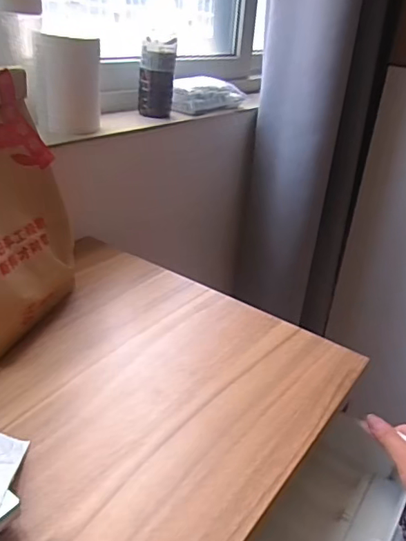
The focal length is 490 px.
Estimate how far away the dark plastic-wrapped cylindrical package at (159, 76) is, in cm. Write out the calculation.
Endpoints: (160, 36), (152, 118)
Actual size ≈ 14.8 cm
Apparent size = √((160 - 152)² + (118 - 36)²) = 82 px
Distance from the camera = focal length × actual size / apparent size = 490 × 14.8 / 82 = 88.4 cm
